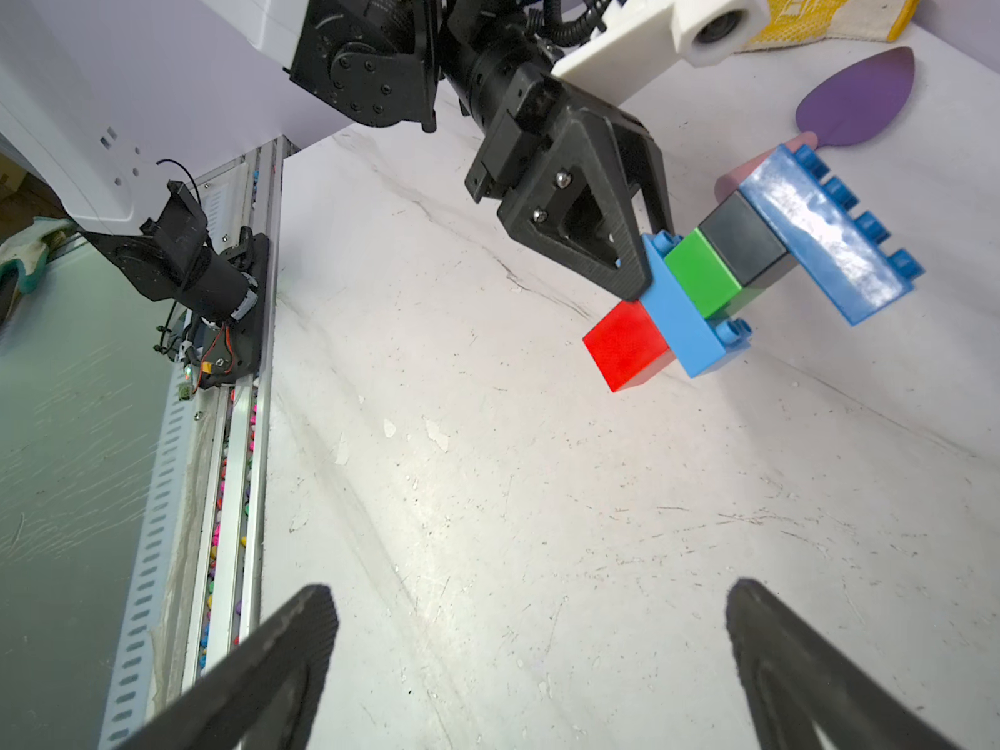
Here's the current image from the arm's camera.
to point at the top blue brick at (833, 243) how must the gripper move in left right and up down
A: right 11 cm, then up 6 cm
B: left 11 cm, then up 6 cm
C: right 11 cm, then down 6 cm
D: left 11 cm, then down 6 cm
A
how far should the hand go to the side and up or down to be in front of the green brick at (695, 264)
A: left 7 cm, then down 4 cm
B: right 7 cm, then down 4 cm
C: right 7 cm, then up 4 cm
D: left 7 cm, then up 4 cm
C
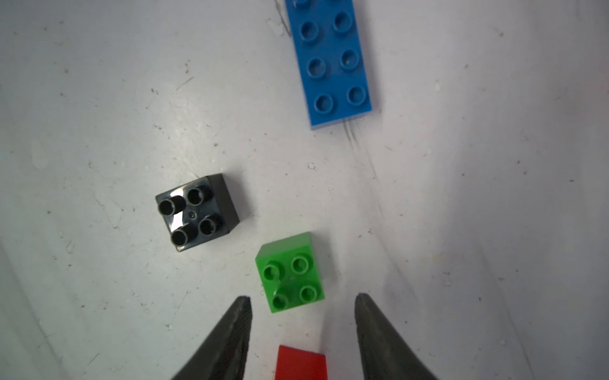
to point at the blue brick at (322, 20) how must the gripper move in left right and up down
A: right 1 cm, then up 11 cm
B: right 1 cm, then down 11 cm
A
